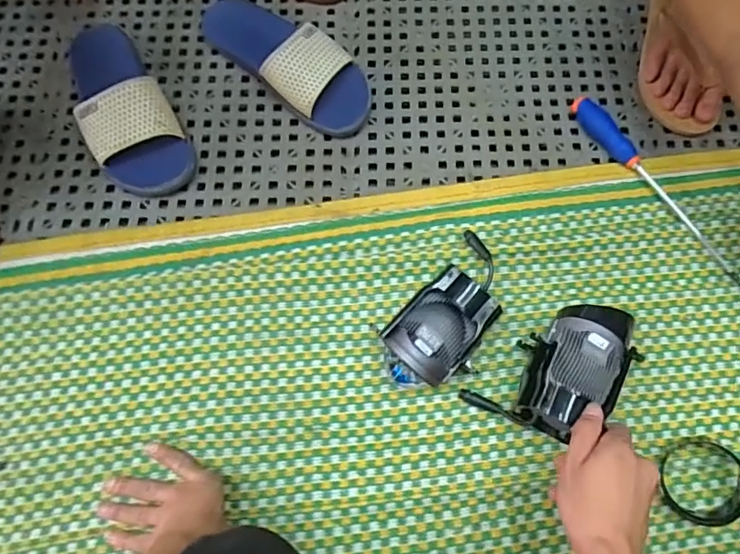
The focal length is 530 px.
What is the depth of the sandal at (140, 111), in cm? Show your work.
Edges: (77, 34), (170, 194)
Actual span ≈ 23.0 cm
Span in the image = √((170 - 77)² + (194 - 34)²) = 185 px
Distance = focal length · actual span / span in the image = 530 · 23.0 / 185 = 65.9 cm
